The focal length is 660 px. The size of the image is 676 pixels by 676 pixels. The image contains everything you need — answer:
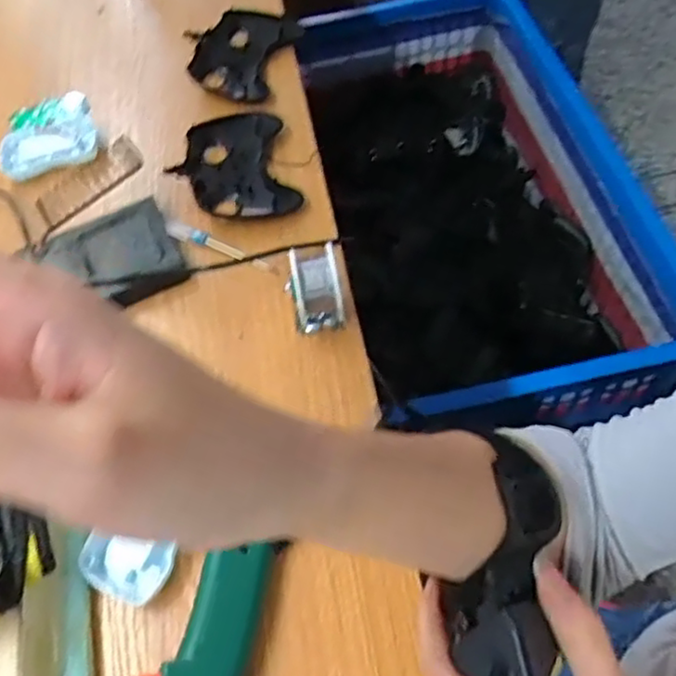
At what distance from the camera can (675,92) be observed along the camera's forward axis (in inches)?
64.72

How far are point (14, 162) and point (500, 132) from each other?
1018 mm

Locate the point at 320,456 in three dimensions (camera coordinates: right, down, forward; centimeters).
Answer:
(-0.5, 3.2, 18.4)

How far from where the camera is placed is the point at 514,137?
127.9 centimetres

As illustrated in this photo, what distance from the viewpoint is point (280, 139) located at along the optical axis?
58.9 centimetres

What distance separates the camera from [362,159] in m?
1.208

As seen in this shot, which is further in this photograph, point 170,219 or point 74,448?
point 170,219

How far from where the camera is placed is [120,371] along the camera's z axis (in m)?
0.144

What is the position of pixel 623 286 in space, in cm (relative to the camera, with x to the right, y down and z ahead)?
(42.7, -7.9, 99.6)

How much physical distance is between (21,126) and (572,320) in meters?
0.827

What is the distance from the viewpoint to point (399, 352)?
1.044 m

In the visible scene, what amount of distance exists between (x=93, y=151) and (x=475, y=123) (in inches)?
34.09

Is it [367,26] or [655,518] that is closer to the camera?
[655,518]

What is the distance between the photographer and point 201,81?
63.7cm

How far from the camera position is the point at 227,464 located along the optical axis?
158mm

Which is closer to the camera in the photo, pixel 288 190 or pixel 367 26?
pixel 288 190

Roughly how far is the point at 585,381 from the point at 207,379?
0.716m

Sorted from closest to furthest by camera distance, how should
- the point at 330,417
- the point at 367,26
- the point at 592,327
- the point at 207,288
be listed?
the point at 330,417, the point at 207,288, the point at 592,327, the point at 367,26

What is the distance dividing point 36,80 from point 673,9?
1.809m

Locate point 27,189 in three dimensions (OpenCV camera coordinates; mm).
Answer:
(-285, -136, 584)

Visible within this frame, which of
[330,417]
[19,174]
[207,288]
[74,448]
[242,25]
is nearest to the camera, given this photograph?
[74,448]

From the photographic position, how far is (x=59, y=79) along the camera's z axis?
67.6 centimetres

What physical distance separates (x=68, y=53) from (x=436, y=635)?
691 mm
